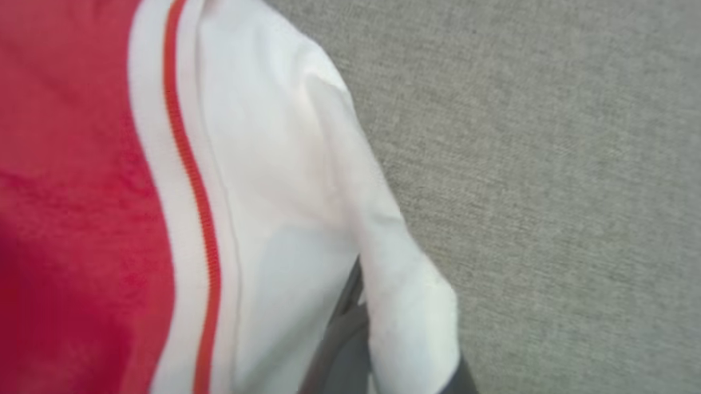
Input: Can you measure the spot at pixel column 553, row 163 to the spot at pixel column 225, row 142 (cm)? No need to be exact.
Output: About 10 centimeters apart.
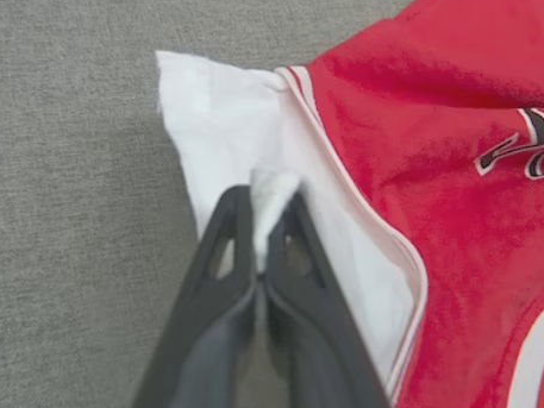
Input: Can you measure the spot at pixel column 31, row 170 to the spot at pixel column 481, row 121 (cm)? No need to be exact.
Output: About 17 centimeters apart.
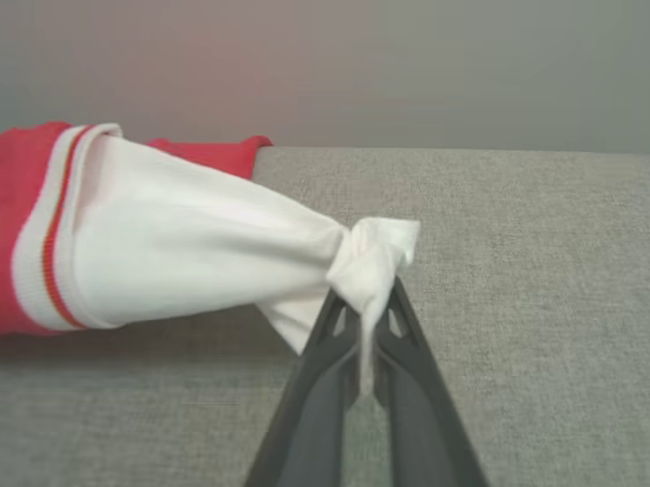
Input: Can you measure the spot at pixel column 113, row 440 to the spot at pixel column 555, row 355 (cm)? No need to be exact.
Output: About 15 centimeters apart.
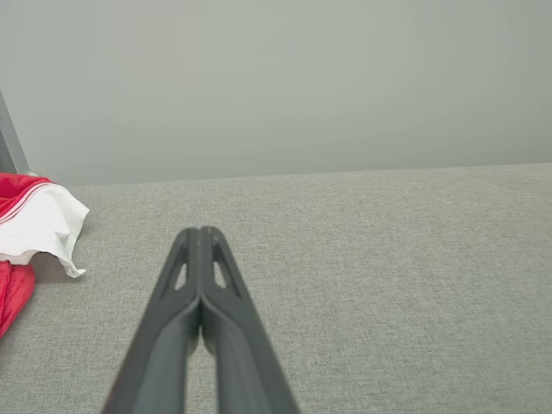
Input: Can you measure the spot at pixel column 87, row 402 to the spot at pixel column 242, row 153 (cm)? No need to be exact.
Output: About 53 centimeters apart.
